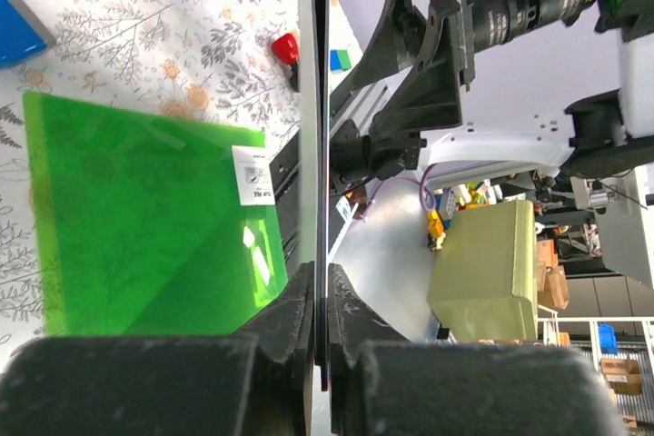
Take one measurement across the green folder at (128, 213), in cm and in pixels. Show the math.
True size ≈ 24.1 cm
Edge pixels: (35, 213), (275, 213)
Size in the image = 275 − 35 = 240 px
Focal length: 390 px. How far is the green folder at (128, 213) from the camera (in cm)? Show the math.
Depth = focal length × true size ÷ size in the image = 390 × 24.1 ÷ 240 = 39.2 cm
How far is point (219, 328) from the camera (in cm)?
40.4
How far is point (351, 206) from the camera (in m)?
0.654
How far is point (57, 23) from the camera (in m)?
0.327
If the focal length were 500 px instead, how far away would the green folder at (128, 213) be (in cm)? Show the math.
Depth = focal length × true size ÷ size in the image = 500 × 24.1 ÷ 240 = 50.2 cm
